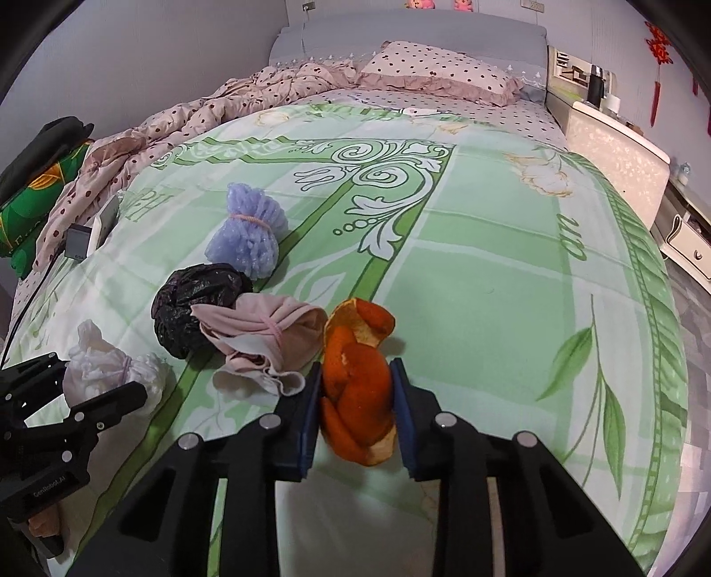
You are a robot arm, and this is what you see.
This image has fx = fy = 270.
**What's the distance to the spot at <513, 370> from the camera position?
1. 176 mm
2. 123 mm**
2. 123 mm

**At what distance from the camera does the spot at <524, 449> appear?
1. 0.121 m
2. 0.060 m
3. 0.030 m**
2. 0.060 m

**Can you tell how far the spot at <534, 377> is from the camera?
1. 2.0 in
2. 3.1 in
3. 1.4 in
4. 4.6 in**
4. 4.6 in

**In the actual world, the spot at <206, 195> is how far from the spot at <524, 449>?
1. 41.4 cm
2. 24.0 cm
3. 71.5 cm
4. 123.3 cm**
1. 41.4 cm

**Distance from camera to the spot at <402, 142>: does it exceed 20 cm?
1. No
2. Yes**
2. Yes

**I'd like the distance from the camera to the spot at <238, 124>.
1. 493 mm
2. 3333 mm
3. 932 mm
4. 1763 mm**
1. 493 mm

